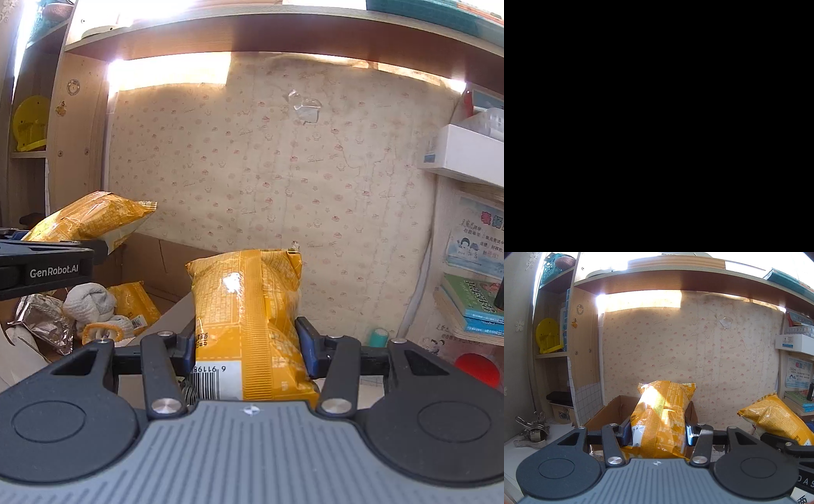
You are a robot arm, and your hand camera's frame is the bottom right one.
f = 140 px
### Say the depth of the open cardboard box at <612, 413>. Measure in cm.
The open cardboard box at <612, 413> sits about 38.7 cm away.

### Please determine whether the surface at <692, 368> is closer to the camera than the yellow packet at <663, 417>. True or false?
false

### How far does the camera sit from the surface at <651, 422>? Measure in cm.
10.8 cm.

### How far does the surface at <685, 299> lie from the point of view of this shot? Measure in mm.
342 mm from the camera.

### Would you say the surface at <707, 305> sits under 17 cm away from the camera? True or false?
false

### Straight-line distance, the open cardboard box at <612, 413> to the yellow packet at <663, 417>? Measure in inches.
Roughly 12.2 in in a straight line.

